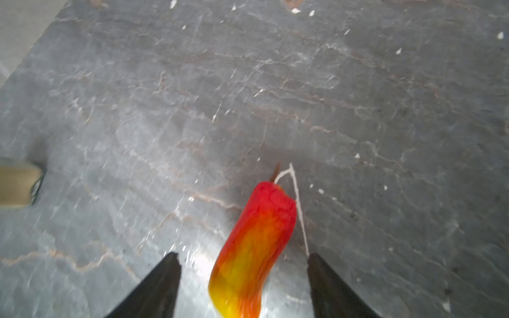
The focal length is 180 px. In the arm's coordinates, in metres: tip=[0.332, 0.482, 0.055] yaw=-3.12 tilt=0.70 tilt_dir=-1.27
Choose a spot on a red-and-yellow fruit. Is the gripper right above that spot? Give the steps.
Red-and-yellow fruit: at (256, 242)
Where the gripper would land: (246, 257)
Offset right in the image ≈ 0.005 m
Offset up in the image ≈ 0.008 m
Image right, in the arm's axes = (cos(yaw), sin(yaw)) = (cos(-3.12), sin(-3.12)) = (-1.000, -0.022)
Image up, in the arm's axes = (-sin(yaw), cos(yaw)) = (0.022, -1.000)
Move = offset right × image right + offset up × image up = 0.005 × (-1.000, -0.022) + 0.008 × (0.022, -1.000) = (-0.005, -0.008) m
Goal = tip + move = (0.332, 0.482) + (-0.005, -0.008) = (0.327, 0.474) m
Distance to move = √((-0.005)² + (-0.008)²) = 0.009 m
Lined up (within 0.02 m)? 0.009 < 0.02, so yes
